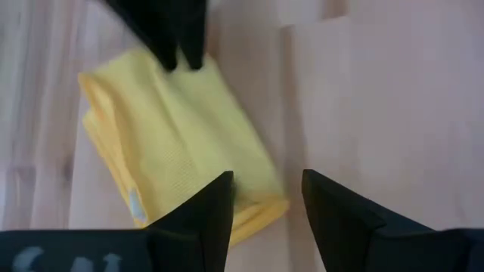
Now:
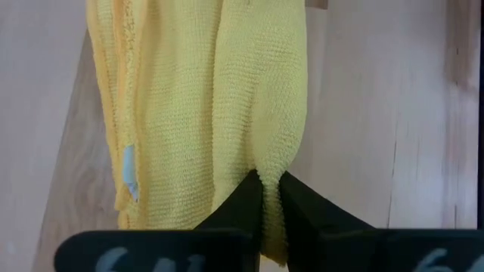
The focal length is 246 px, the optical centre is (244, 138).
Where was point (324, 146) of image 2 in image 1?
[367, 142]
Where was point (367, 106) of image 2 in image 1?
[406, 94]
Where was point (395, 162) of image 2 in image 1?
[453, 144]
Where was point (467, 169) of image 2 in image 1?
out of view
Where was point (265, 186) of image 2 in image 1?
on the gripper
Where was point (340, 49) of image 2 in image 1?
[365, 48]
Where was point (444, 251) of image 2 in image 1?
on the gripper
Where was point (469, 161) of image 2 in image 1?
out of view
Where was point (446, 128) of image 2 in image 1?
out of view
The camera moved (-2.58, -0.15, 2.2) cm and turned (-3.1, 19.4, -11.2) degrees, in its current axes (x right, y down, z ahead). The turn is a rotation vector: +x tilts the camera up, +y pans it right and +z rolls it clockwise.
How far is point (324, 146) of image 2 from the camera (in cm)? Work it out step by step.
Match in image 1: (367, 142)
Lens distortion: small
With the camera's turn undone = (367, 142) rotated by (3.1, -19.4, 11.2) degrees = (274, 143)
Parallax in x = 274 - 324 = -50 px
Pixels from centre = 274 - 244 = 30 px
Depth = (focal length * move right - pixels from centre * move ahead) / parallax = (246 * (-2.58) - 30 * 2.2) / (-50) = (-634.68 - 66) / (-50) = -700.68 / (-50) = 14.0 cm
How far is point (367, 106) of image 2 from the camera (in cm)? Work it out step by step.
Match in image 1: (406, 94)
Lens distortion: small
With the camera's turn undone = (406, 94) rotated by (3.1, -19.4, 11.2) degrees = (312, 108)
Parallax in x = 312 - 367 = -55 px
Pixels from centre = 312 - 244 = 68 px
Depth = (focal length * move right - pixels from centre * move ahead) / parallax = (246 * (-2.58) - 68 * 2.2) / (-55) = (-634.68 - 149.6) / (-55) = -784.28 / (-55) = 14.3 cm
